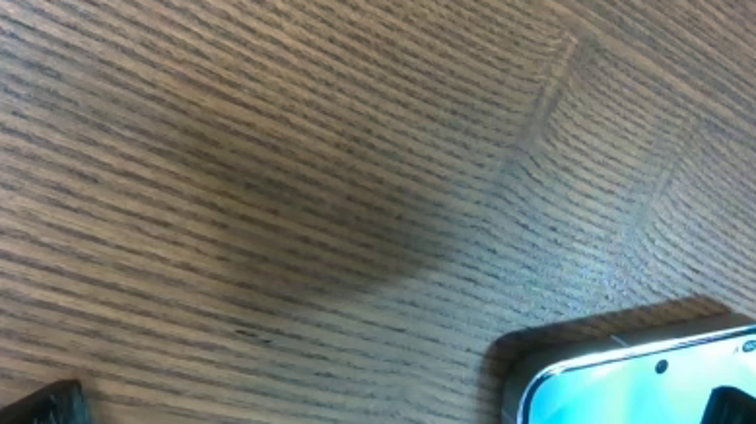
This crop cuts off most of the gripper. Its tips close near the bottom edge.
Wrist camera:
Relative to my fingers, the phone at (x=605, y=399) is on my right.
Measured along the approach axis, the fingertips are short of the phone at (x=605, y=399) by 2.8 cm.
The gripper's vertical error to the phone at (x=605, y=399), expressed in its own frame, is 2.4 cm down.
